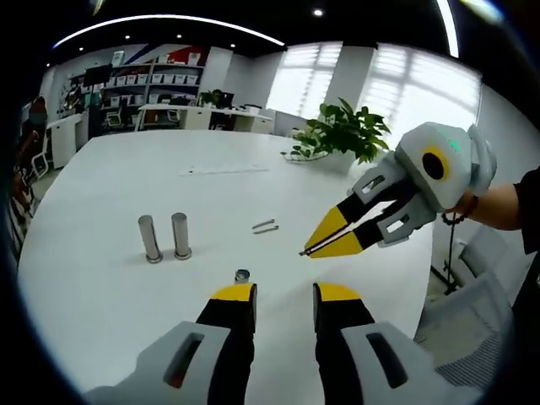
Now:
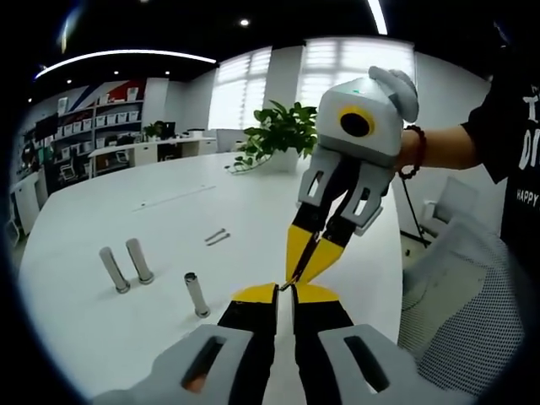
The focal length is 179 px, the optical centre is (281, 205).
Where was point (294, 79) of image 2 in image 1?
[360, 80]
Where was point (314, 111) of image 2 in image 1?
[380, 121]
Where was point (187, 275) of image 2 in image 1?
[239, 271]
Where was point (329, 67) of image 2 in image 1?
[397, 77]
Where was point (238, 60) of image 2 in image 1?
[307, 48]
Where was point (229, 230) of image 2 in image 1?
[278, 222]
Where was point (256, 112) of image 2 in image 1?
[322, 106]
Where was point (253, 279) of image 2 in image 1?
[293, 281]
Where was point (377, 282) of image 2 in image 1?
[400, 313]
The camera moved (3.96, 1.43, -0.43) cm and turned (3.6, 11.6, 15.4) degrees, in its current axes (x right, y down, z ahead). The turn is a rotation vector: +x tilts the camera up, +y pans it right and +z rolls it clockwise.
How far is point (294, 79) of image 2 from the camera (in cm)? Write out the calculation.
Same point in image 1: (360, 80)
Lens distortion: too large to triangulate
Depth by eye ≈ 241.3 cm
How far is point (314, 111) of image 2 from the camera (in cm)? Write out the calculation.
Same point in image 1: (380, 121)
Lens distortion: too large to triangulate
Depth by eye ≈ 75.0 cm
